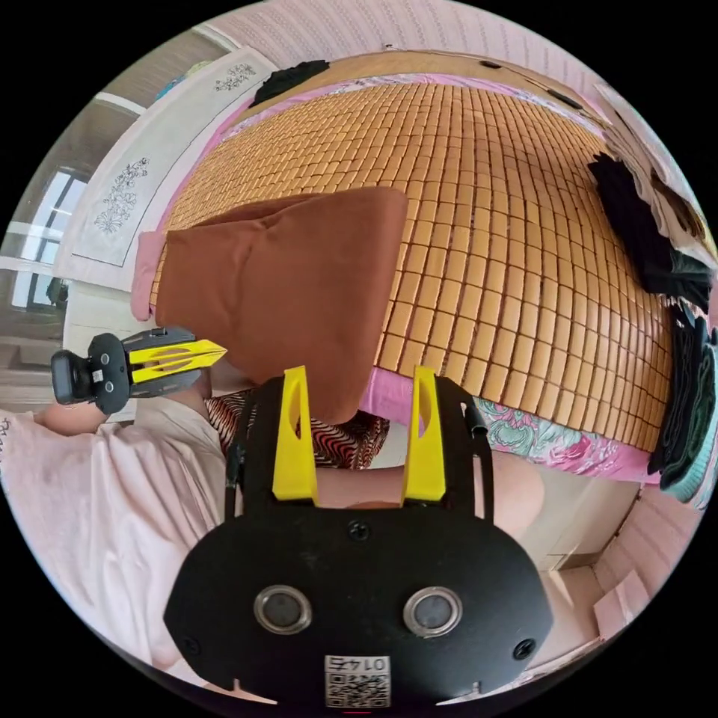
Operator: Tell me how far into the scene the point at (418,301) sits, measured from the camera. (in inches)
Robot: 8 in, roughly.
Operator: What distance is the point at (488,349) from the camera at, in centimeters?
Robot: 19 cm from the camera.
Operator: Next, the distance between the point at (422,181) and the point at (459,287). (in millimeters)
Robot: Just about 175 mm.
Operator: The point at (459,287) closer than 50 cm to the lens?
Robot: yes
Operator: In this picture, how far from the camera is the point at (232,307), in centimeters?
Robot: About 31 cm from the camera.
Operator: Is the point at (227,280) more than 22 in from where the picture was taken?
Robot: no
